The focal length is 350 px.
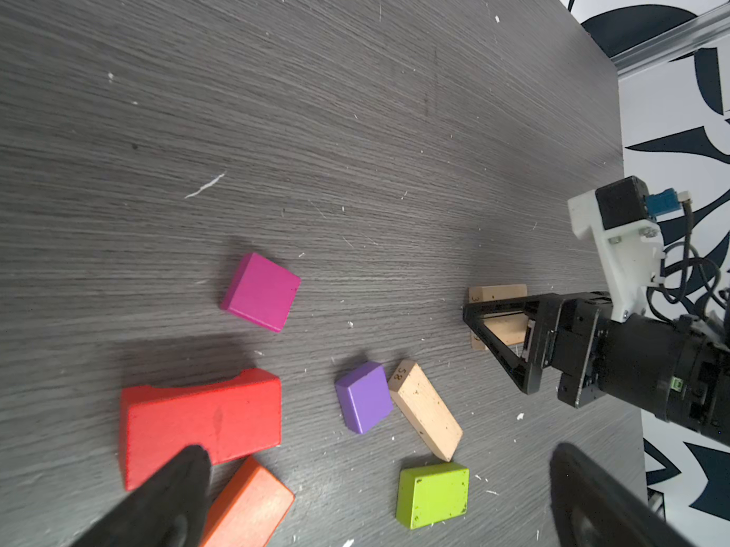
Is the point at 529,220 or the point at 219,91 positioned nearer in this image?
the point at 219,91

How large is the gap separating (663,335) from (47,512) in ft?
1.042

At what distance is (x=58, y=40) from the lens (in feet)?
0.490

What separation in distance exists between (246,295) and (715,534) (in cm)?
81.4

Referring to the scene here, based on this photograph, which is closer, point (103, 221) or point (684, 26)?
point (103, 221)

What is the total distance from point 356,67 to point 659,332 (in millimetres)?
257

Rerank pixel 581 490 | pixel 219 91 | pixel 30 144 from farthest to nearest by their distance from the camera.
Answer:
pixel 219 91 > pixel 30 144 > pixel 581 490

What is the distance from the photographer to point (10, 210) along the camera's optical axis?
0.139 meters

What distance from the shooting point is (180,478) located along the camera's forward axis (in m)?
0.087

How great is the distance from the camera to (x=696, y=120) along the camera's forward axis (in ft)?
1.883

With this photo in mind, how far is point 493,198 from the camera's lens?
13.50 inches

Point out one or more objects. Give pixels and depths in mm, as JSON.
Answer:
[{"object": "orange block", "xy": [246, 514], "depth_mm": 171}, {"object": "red block", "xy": [202, 417], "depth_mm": 149}]

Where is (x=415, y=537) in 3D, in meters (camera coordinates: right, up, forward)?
(0.037, -0.176, 0.256)

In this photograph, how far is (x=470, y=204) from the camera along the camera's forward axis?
319 millimetres

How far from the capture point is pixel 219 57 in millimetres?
189

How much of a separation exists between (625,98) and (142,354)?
33.46 inches

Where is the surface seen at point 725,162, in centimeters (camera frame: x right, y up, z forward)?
(58.5, 16.9, 54.7)

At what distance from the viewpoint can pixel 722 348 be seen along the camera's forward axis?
0.192 m
